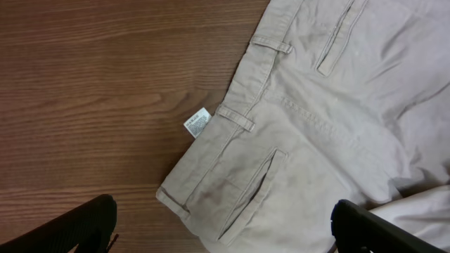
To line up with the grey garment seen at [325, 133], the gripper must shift right.
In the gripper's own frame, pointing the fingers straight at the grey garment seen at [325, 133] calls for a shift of 13.7 cm to the right and 7.3 cm down.
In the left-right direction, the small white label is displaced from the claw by 4.1 cm to the left.
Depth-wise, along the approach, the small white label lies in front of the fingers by 21.3 cm.
